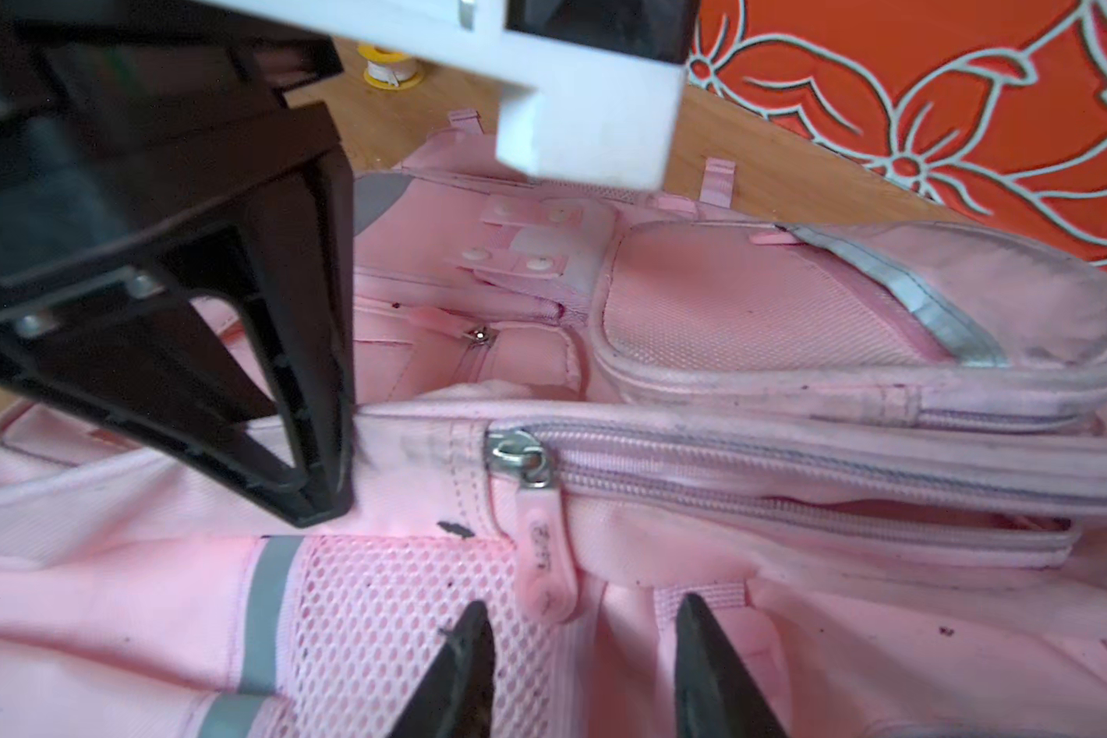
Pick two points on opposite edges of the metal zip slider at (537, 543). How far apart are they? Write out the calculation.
Physical size ≈ 4.0 cm
Edge pixels: (514, 430), (555, 624)
Size in pixels = sqrt((555 - 514)^2 + (624 - 430)^2) = 198 px
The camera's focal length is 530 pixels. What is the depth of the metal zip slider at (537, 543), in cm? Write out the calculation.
Distance = focal length * physical size / size in pixels = 530 * 4.0 / 198 = 10.7 cm
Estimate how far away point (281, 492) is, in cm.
12.2
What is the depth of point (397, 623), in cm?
11.6
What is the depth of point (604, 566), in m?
0.115
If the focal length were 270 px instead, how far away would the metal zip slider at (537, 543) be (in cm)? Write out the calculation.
Distance = focal length * physical size / size in pixels = 270 * 4.0 / 198 = 5.5 cm
